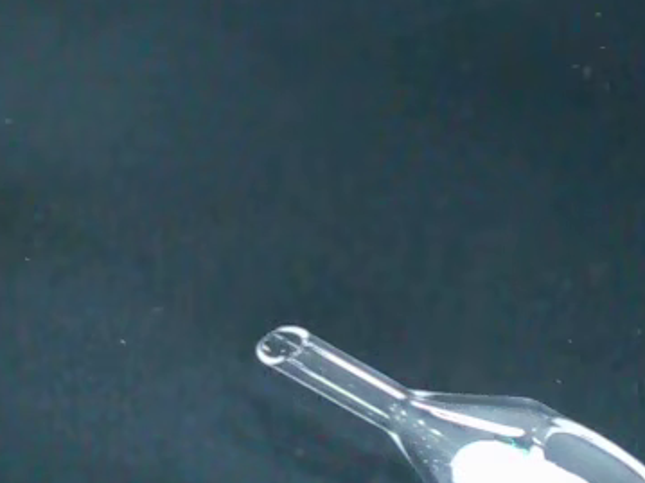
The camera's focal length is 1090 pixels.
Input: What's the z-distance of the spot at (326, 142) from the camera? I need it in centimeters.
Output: The depth is 31.1 cm.
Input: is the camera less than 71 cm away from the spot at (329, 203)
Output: Yes
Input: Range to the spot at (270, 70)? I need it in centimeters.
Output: 31.9 cm or so.
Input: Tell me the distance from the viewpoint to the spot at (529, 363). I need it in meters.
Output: It's 0.292 m away.
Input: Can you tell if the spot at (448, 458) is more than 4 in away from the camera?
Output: Yes
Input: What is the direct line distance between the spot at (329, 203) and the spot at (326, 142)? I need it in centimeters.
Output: It's about 2.1 cm.
